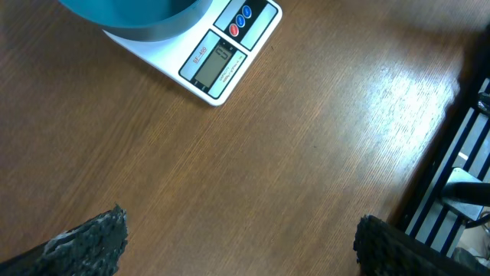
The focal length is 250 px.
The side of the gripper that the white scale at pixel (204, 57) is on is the left.
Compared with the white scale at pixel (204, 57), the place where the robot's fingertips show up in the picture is lower.
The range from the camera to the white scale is 29.5 centimeters.
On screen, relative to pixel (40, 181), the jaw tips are lower.
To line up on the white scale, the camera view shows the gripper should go up.
